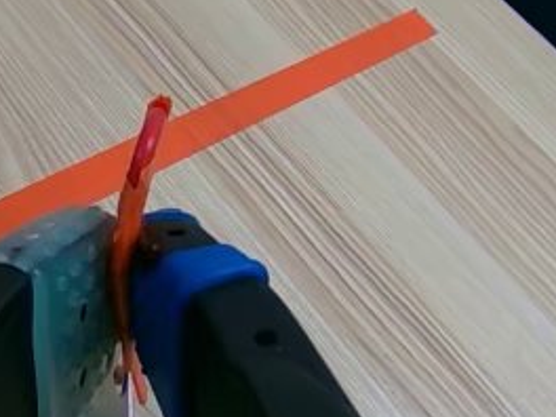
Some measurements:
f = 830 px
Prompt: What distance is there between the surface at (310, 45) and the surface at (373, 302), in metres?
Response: 0.143 metres.

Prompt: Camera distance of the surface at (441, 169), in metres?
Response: 0.400 metres.

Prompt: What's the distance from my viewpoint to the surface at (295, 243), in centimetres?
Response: 35.0 centimetres.

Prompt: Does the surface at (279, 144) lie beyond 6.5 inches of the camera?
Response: Yes.

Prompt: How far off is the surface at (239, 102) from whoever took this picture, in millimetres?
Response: 383 millimetres.

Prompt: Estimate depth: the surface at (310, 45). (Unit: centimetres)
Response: 42.0 centimetres.

